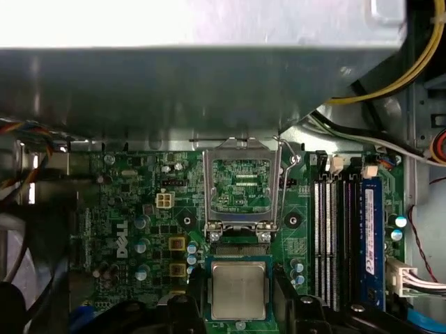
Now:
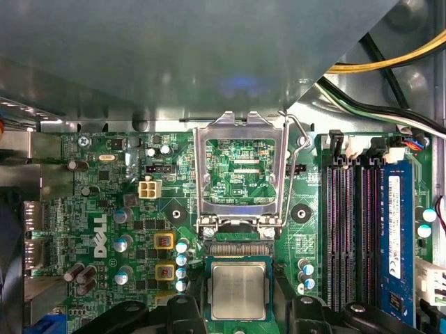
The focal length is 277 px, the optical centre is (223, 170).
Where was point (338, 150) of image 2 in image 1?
[323, 167]
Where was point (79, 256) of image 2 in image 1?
[104, 256]
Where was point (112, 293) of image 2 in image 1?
[132, 288]
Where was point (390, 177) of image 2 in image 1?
[366, 190]
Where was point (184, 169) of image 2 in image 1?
[193, 182]
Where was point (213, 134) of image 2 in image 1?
[219, 155]
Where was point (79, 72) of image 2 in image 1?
[120, 116]
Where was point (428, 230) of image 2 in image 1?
[400, 234]
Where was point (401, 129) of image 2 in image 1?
[377, 148]
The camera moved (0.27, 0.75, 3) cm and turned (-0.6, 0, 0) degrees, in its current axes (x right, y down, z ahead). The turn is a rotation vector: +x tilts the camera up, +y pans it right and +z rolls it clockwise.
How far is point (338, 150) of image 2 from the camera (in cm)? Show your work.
In image 1: (323, 167)
Lens distortion: small
Without the rotation = (323, 167) rotated by (0.6, 0, 0) degrees = (323, 164)
Parallax in x = 323 - 338 = -15 px
Pixels from centre = 323 - 223 = 100 px
Depth = (focal length × move right - pixels from centre × move ahead) / parallax = (277 × 0.27 - 100 × 3) / (-15) = (74.79 - 300) / (-15) = -225.21 / (-15) = 15.0 cm
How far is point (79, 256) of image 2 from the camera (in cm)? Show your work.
In image 1: (104, 256)
Lens distortion: small
Without the rotation = (104, 256) rotated by (0.6, 0, 0) degrees = (104, 253)
Parallax in x = 104 - 79 = 25 px
Pixels from centre = 104 - 223 = -119 px
Depth = (focal length × move right - pixels from centre × move ahead) / parallax = (277 × 0.27 - (-119) × 3) / 25 = (74.79 - (-357)) / 25 = 431.79 / 25 = 17.3 cm
